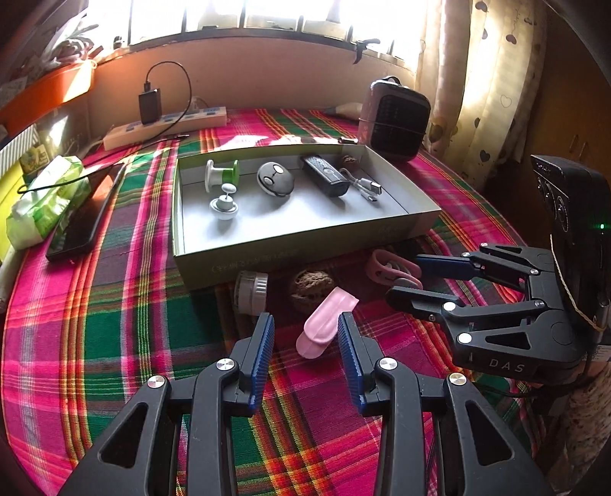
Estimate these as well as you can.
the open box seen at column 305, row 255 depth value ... 172 millimetres
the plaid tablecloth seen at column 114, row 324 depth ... 122 millimetres
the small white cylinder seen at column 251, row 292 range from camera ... 132 millimetres
